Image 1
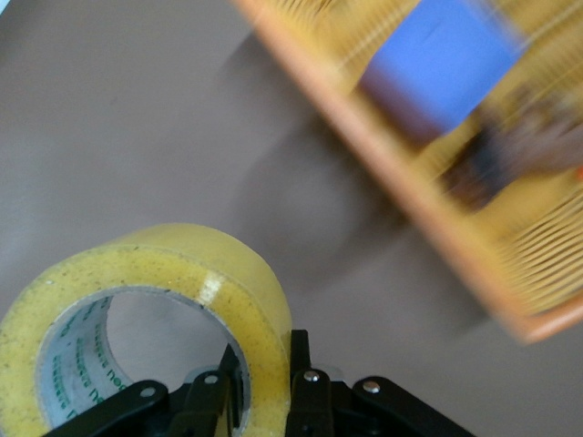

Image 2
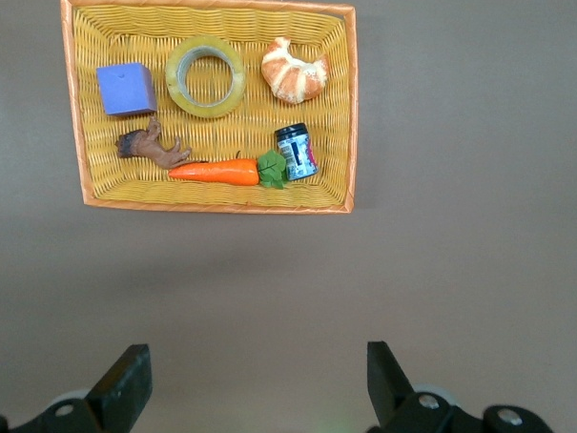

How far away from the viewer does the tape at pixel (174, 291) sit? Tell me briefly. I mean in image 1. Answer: Approximately 12.1 cm.
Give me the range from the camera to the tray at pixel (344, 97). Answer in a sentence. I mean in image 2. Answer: That's 53.2 cm.
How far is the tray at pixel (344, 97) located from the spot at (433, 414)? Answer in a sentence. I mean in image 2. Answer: I get 49.0 cm.
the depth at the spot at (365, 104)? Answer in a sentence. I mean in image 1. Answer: It's roughly 22.5 cm from the lens.
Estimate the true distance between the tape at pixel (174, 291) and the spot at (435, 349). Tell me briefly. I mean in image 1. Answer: Looks like 23.0 cm.
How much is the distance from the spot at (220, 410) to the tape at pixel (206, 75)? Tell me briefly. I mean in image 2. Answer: Around 57.7 cm, point to point.
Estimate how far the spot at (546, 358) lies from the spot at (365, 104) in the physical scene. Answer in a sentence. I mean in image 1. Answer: They're about 23.7 cm apart.
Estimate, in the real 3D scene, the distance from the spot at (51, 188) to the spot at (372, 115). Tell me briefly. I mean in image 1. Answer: roughly 26.7 cm
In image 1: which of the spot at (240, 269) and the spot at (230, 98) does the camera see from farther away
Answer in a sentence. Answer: I think the spot at (230, 98).
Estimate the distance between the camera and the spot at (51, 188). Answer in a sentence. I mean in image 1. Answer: It's about 29.5 cm away.
